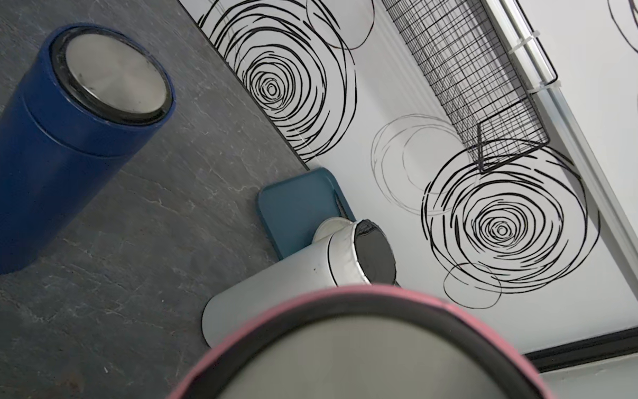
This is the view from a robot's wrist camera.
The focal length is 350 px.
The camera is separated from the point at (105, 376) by 0.351 metres.
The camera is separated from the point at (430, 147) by 0.626 metres.
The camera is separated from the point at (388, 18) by 0.545 metres.
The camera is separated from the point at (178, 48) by 0.559 metres.
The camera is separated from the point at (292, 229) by 0.585 metres.
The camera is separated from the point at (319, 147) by 0.699 metres.
